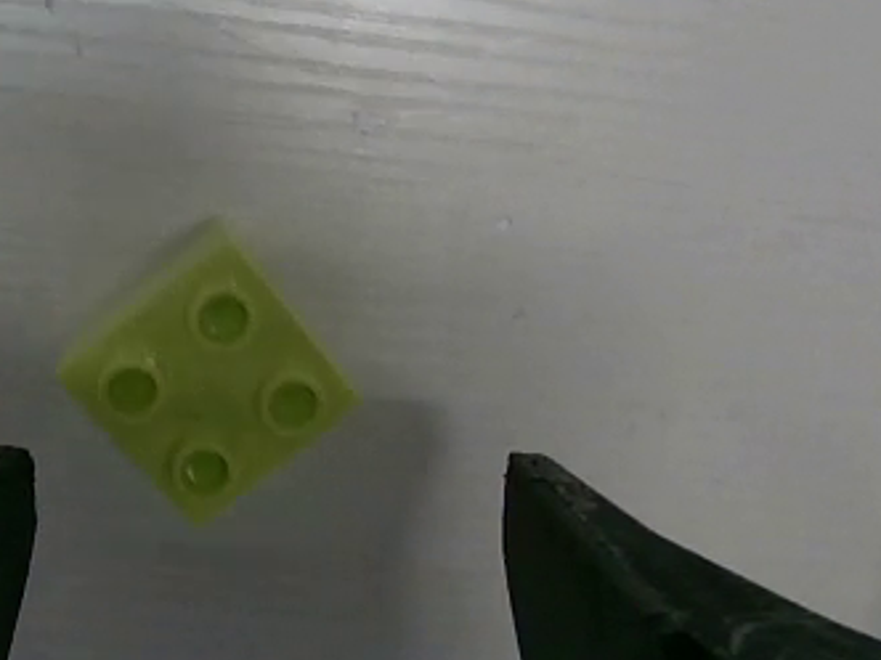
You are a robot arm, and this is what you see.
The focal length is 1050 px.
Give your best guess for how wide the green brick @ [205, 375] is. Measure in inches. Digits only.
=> 1.2
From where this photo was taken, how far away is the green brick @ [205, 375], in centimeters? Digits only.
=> 14.9
